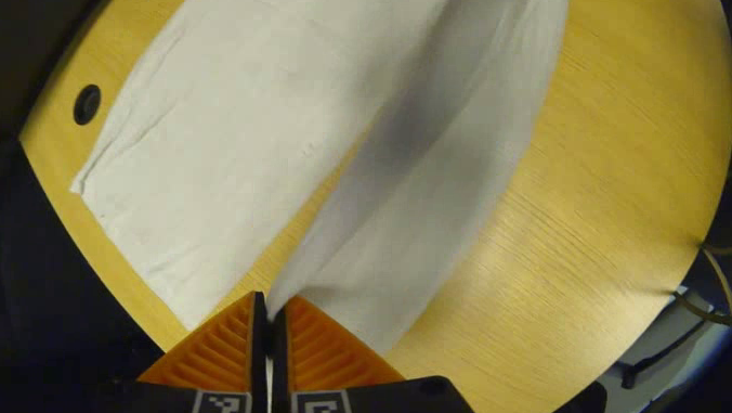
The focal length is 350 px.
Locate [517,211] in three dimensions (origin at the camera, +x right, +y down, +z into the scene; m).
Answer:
(0.095, 0.007, 0.203)

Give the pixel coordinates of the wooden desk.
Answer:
(617, 116)

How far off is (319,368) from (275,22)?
0.250m

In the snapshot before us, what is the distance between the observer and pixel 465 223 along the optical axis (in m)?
0.204

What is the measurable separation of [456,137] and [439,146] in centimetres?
1.3

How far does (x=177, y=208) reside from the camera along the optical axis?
0.235m

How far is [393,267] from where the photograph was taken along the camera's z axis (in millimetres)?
209

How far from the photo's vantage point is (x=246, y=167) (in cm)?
22.5

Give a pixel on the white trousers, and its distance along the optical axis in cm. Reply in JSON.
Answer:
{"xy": [335, 85], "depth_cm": 21.2}

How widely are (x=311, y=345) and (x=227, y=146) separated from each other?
174 mm

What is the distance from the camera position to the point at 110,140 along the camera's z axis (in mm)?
245

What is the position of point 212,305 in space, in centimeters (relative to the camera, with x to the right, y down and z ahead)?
(-10.8, 8.8, 23.3)

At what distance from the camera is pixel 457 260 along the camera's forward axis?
0.207 meters

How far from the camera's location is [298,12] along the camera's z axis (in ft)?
0.705

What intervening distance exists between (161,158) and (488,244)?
248 millimetres

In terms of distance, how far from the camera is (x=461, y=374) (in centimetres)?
21.0
